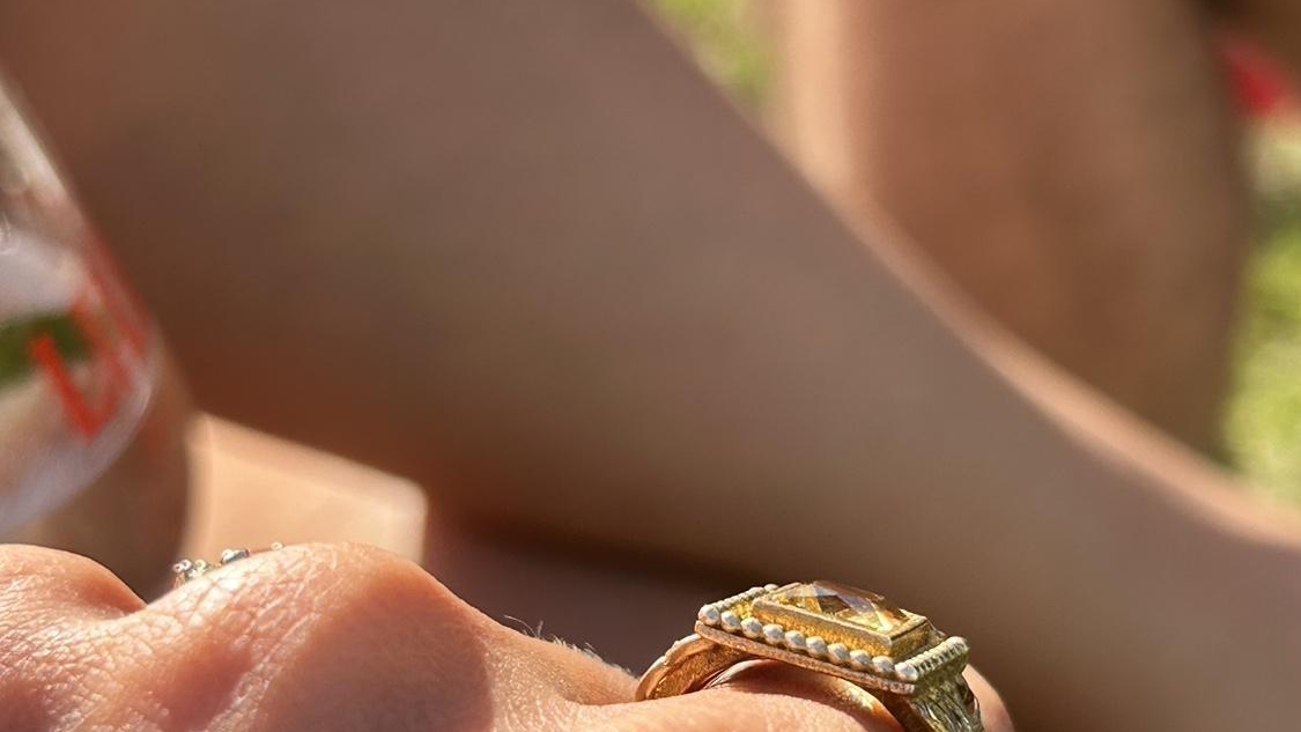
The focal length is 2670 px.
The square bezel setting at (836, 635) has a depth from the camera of 0.164 m.
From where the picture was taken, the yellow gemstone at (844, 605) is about 0.167 m away.
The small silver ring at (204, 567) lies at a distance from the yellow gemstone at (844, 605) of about 0.040 m.
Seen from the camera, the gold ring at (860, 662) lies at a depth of 0.161 m.
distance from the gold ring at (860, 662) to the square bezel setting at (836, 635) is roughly 0.003 m
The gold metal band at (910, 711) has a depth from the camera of 0.160 m.
